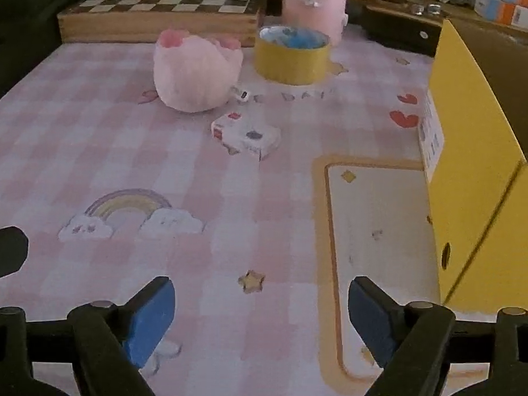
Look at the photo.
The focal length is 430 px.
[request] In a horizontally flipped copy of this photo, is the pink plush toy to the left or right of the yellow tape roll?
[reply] right
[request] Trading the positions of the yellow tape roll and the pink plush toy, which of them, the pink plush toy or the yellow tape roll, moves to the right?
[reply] the pink plush toy
